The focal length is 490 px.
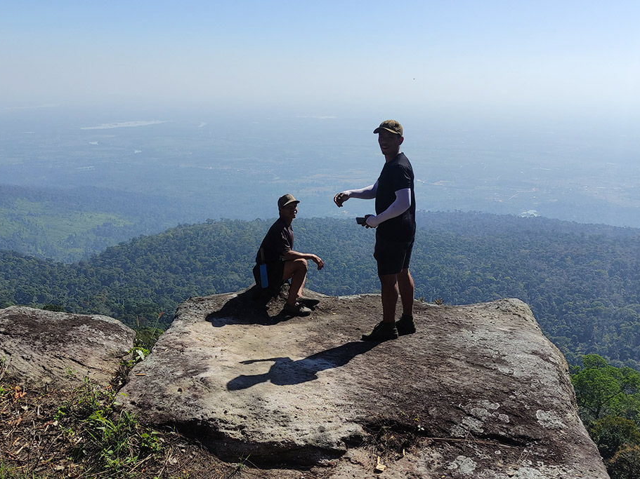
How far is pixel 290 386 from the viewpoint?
4319mm

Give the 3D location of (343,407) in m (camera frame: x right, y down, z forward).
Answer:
(0.19, 1.39, 4.07)

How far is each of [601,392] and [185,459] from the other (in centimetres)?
4319

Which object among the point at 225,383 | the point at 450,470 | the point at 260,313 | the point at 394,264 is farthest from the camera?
the point at 260,313

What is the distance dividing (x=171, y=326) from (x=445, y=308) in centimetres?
369

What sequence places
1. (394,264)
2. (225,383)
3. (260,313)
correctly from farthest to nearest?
1. (260,313)
2. (394,264)
3. (225,383)

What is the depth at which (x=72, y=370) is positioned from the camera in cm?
459

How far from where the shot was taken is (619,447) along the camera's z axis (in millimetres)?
26514

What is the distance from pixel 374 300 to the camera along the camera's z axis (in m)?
7.36

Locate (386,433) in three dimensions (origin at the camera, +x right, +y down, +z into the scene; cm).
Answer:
(51, 152, 388)

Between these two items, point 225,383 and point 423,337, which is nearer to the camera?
point 225,383

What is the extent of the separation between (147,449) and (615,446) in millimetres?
32018

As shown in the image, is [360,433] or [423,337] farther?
[423,337]

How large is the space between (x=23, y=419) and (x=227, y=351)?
6.57 ft

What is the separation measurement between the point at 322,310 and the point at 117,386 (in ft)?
10.4

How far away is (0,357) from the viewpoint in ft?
15.1

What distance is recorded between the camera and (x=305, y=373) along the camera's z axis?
4658 mm

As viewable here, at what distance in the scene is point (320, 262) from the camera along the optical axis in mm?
6507

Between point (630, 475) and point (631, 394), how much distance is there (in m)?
22.4

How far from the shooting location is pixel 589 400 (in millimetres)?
39550

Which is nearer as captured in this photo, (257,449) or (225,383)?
(257,449)

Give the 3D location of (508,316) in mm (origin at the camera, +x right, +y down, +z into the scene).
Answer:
(2467, 1025, 6659)

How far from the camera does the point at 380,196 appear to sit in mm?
5420
